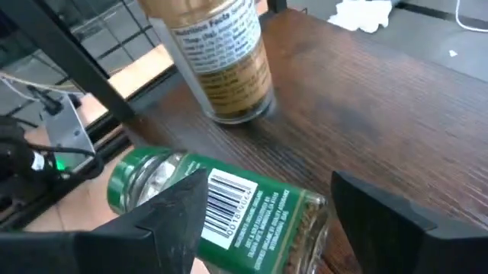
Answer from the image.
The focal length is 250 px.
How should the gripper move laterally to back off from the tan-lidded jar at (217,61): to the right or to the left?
Right.
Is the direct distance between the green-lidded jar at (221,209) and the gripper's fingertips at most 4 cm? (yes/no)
Yes.
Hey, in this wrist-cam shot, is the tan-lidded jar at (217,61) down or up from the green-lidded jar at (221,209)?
Up.
